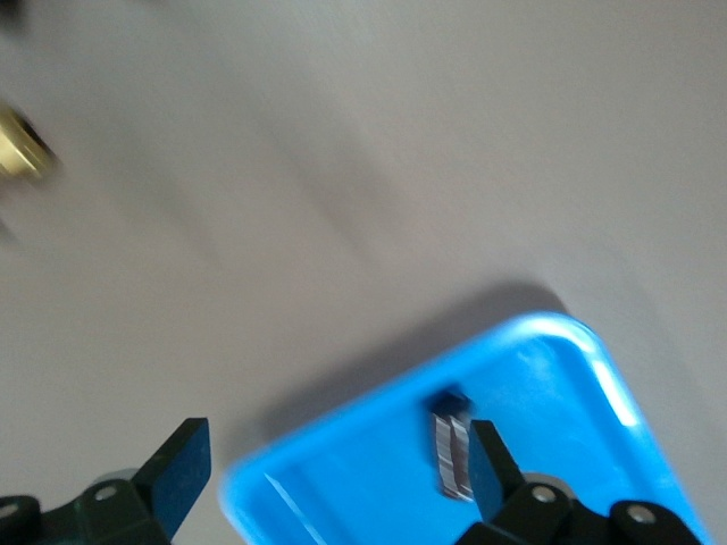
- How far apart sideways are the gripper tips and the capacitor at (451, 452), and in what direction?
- right: 6.2 centimeters
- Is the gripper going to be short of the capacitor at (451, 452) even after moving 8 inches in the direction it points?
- no
